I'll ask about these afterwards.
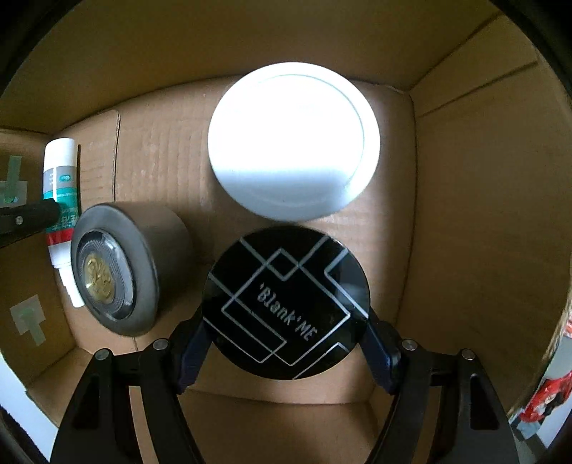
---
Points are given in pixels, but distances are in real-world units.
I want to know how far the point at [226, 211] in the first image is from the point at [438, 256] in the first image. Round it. 12 cm
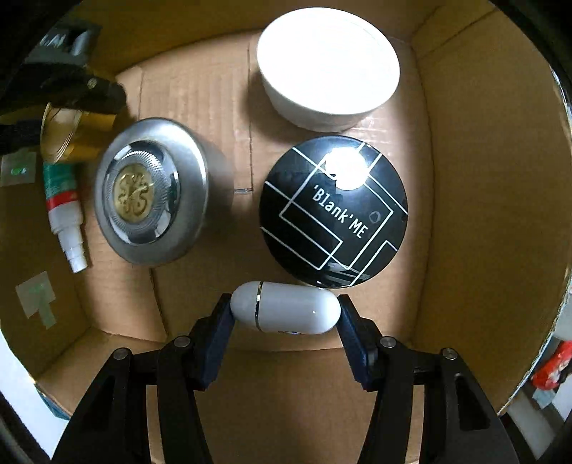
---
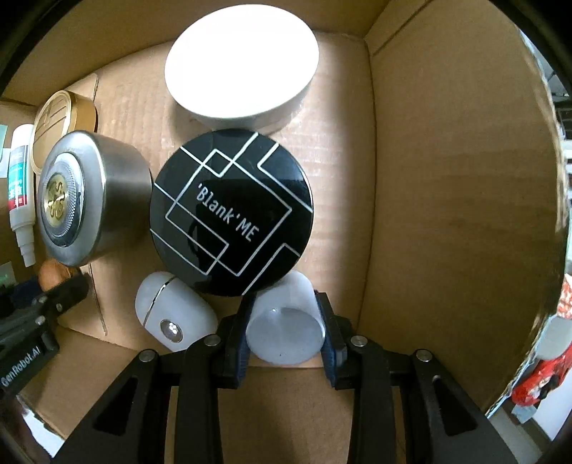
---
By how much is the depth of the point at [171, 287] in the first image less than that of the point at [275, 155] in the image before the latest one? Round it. 2 cm
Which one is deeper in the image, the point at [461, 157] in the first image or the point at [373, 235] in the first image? the point at [373, 235] in the first image
